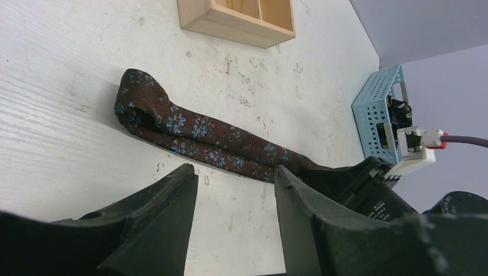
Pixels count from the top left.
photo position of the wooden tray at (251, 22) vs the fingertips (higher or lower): higher
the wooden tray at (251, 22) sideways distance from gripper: 0.013 m to the right
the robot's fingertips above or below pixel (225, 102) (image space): below
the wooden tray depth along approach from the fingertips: 0.201 m
